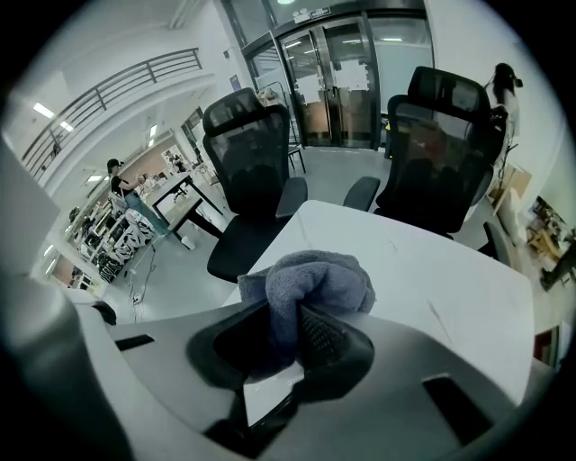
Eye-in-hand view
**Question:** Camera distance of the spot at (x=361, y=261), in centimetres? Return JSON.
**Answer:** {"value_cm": 22.1}

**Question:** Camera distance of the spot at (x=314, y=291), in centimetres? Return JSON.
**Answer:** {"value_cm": 9.9}

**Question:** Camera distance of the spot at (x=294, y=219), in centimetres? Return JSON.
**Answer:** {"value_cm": 32.8}

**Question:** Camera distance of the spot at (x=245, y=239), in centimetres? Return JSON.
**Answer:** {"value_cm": 75.2}

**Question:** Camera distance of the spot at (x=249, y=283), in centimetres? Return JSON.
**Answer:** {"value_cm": 10.9}

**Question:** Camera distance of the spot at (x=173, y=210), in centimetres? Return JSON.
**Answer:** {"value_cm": 275.0}

